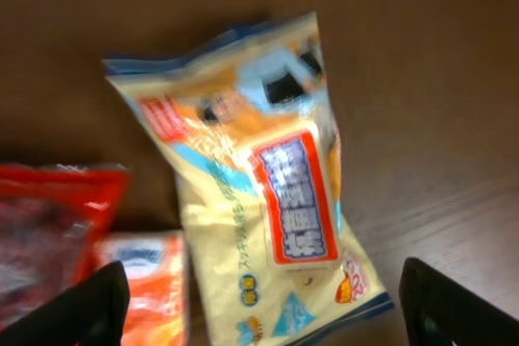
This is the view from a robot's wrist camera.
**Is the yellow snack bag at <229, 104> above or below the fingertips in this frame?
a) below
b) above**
b)

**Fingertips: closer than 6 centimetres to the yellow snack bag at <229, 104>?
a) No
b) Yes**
a)

